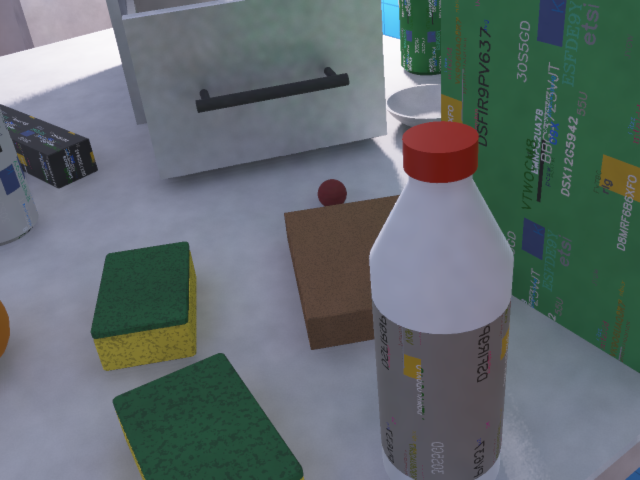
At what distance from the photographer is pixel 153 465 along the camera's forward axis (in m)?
0.35

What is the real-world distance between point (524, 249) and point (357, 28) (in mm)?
284

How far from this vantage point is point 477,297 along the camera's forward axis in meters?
0.29

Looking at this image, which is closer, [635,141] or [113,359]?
[635,141]

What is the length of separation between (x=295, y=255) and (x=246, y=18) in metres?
0.23

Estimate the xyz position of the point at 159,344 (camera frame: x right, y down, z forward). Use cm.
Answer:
(-10.4, 6.8, 45.5)

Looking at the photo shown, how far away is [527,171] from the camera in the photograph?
43.2 cm

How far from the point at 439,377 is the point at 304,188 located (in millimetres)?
367

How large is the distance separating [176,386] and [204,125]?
0.31 metres

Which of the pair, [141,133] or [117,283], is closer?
[117,283]

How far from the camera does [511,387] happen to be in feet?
1.37

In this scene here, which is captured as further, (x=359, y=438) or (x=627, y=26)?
(x=359, y=438)

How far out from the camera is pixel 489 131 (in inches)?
17.61

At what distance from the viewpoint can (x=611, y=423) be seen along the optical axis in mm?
387

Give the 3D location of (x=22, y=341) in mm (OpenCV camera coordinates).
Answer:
(-211, 72, 498)

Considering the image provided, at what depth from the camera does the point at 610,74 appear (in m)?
0.36

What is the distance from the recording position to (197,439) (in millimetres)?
362
